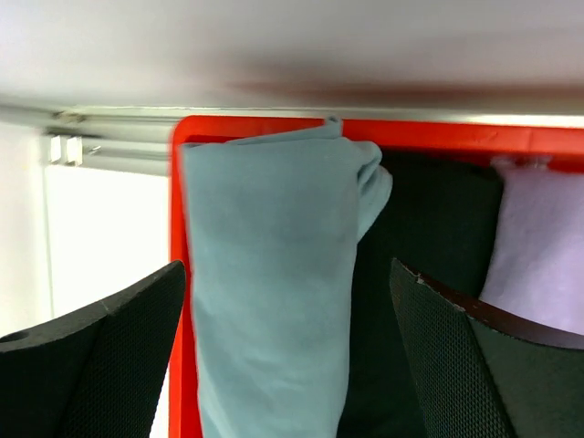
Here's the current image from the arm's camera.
<question>When you look at this picture and think about how far things are from the camera, which would you say is nearer, the surface at (71,291) or the surface at (130,191)?</question>
<answer>The surface at (130,191)</answer>
<question>Please report the distance between the lens and the surface at (340,204).</question>
<answer>Approx. 18.4 cm</answer>
<question>Out of the surface at (546,224) and the surface at (404,218), which one is the farther away?</question>
<answer>The surface at (404,218)</answer>
